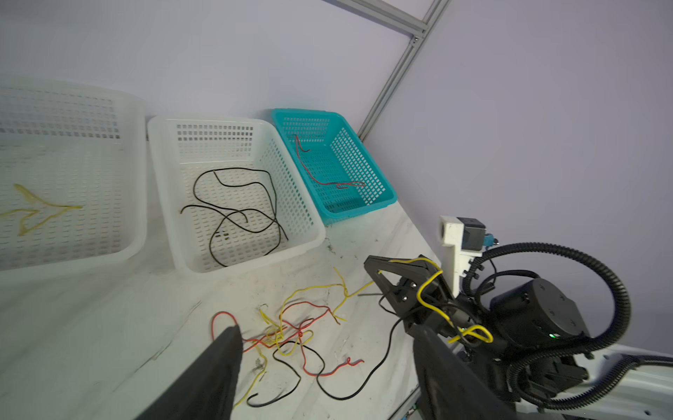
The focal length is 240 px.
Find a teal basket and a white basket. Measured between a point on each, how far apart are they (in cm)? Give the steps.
Teal basket: pixel (337, 159), depth ≈ 80.2 cm
White basket: pixel (197, 145), depth ≈ 54.5 cm
Offset across the image ≈ 33.0 cm
Depth offset = 80.2 − 54.5 = 25.7 cm
Total distance = √(offset across the image² + depth offset²) = √(33.0² + 25.7²) = 41.8 cm
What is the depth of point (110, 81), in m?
0.460
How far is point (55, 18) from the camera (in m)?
0.368
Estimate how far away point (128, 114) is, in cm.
47.9
